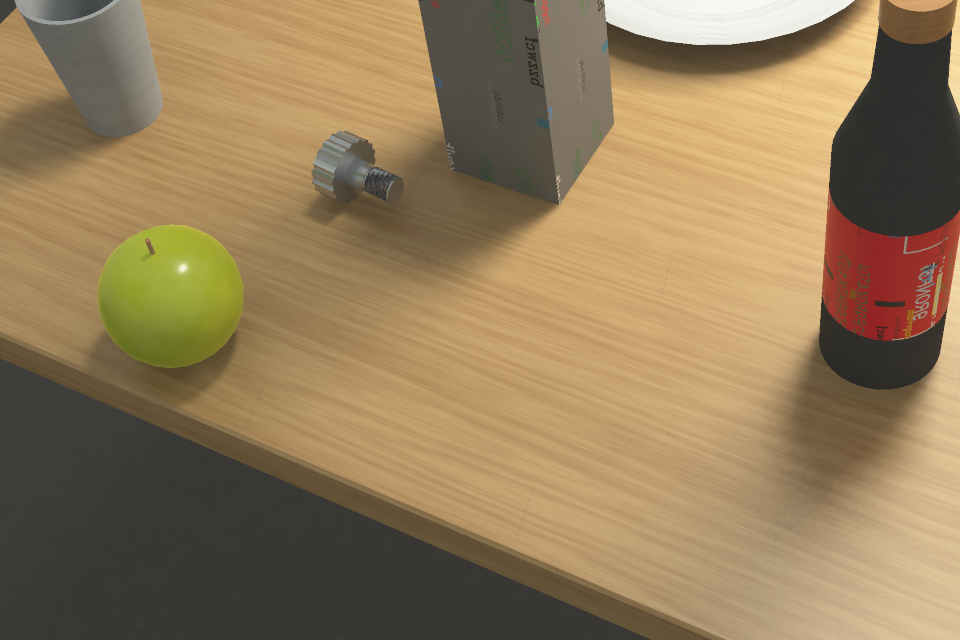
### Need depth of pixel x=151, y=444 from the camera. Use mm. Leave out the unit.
1994

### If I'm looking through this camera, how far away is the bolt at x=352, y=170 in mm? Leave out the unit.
909

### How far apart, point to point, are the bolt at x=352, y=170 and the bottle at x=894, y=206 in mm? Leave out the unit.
325

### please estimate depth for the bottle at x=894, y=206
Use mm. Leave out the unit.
703

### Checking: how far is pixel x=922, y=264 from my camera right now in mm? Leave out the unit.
734

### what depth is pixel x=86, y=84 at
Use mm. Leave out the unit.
946

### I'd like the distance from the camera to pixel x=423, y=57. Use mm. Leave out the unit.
998

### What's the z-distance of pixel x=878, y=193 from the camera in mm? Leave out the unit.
701

